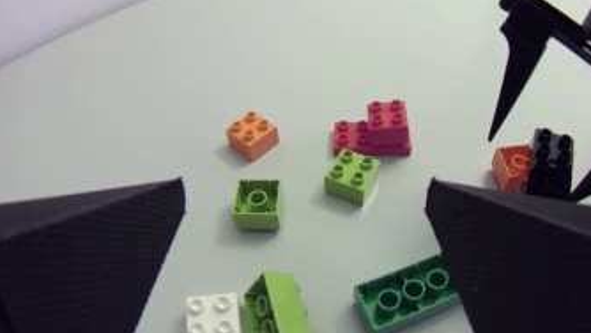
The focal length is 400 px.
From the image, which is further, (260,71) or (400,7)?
(400,7)

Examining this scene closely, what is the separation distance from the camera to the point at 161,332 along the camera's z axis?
235mm

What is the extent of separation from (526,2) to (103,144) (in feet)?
1.213

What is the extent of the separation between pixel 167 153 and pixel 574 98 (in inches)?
15.99

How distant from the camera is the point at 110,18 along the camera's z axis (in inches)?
21.72

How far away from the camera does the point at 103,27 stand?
531 millimetres

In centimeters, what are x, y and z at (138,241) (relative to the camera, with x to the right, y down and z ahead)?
(-3.6, 1.8, 8.7)

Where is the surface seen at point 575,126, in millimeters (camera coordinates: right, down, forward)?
(267, -25, 317)

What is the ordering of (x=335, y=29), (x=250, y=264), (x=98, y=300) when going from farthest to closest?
(x=335, y=29) → (x=250, y=264) → (x=98, y=300)

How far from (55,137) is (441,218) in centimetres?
39.5

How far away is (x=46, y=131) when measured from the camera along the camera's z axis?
1.236 feet

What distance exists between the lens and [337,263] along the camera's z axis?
0.866ft

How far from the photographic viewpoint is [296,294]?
0.730 feet

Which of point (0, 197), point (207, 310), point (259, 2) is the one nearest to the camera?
point (207, 310)

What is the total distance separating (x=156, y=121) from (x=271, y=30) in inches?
7.56

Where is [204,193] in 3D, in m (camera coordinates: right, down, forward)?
(-0.071, 0.023, 0.312)

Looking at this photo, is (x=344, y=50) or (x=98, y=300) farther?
(x=344, y=50)

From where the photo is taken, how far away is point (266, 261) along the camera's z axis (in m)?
0.269

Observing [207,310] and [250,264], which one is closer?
[207,310]

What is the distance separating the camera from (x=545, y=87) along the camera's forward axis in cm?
35.8

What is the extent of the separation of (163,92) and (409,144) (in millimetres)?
256

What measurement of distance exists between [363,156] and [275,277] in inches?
4.74

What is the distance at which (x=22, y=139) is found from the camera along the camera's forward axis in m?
0.372
